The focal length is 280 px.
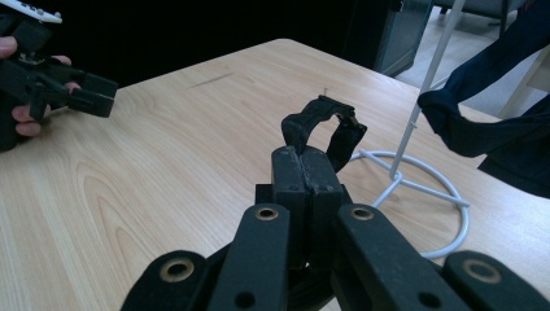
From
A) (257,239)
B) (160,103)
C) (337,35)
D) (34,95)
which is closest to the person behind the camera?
(257,239)

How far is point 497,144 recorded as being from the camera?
0.130 meters

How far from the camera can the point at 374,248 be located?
0.061 metres

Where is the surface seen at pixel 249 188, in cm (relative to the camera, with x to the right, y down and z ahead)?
(-2.5, 3.4, 29.4)

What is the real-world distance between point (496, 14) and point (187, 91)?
307.4 cm

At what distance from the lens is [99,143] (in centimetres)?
34.9

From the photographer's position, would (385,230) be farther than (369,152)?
No

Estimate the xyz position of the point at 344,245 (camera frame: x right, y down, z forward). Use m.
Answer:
(0.018, 0.022, 0.070)

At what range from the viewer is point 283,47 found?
59.2cm

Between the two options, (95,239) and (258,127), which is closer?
(95,239)

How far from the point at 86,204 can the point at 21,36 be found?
19.0 cm

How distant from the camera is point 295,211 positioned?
8.3 cm

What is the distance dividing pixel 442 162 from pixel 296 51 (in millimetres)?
367

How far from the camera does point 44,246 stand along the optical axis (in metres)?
0.242

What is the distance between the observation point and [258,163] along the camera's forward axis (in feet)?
1.058

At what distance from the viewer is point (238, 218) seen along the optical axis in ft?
0.873

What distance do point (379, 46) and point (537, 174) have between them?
1425mm
